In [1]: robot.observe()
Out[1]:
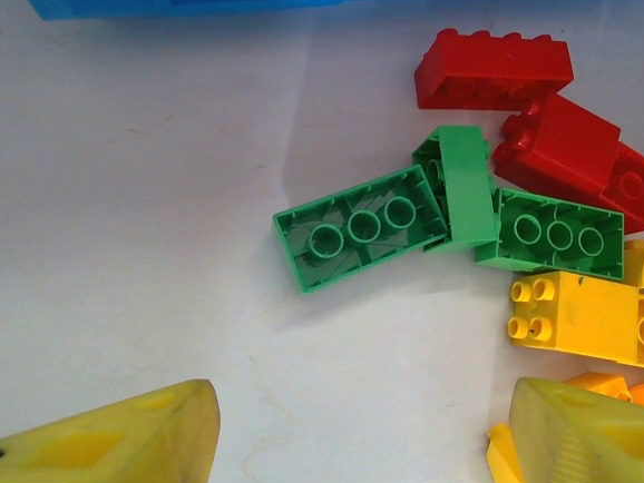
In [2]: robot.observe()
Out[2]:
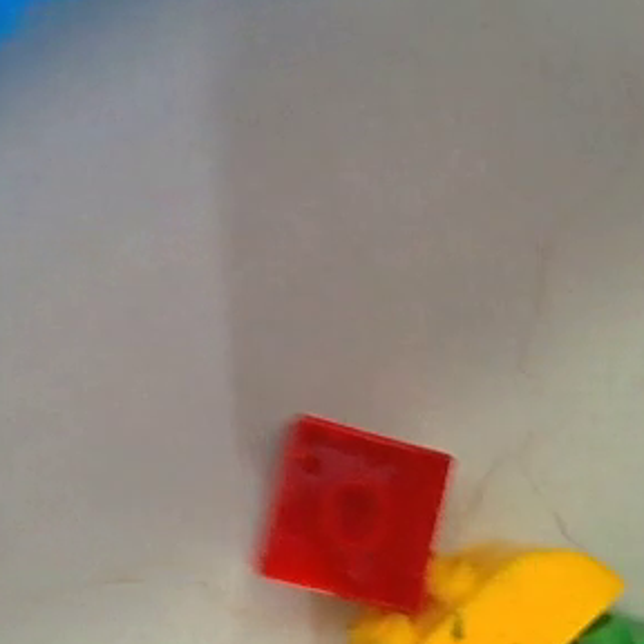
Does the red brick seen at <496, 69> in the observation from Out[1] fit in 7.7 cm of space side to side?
yes
